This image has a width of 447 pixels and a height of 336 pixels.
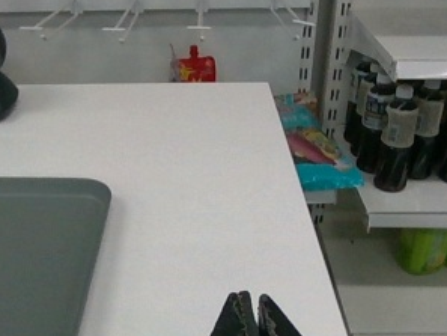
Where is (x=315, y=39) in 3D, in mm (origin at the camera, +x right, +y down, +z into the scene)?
(196, -276, 1313)

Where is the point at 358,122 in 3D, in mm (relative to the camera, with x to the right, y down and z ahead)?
(279, -94, 1267)

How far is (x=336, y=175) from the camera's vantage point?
3.479 ft

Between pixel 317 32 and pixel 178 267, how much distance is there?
36.00 inches

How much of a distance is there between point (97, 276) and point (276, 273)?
14.8 centimetres

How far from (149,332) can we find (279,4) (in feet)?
3.107

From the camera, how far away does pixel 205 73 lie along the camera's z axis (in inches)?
49.31

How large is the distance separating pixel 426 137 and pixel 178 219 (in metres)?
0.745

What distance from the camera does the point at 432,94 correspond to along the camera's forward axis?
113.8cm

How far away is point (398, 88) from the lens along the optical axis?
1.118 meters

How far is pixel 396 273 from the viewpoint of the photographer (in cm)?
136.4

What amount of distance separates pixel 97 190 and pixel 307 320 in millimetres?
242

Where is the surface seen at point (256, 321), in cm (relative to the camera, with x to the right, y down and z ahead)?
(0.5, 2.4, 9.3)

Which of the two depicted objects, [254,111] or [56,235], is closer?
[56,235]

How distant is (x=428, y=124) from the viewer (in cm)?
115.3

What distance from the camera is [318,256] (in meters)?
0.524

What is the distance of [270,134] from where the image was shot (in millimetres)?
727

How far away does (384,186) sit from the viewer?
1168 mm

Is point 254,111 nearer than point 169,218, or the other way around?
point 169,218

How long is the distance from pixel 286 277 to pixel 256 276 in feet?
0.081
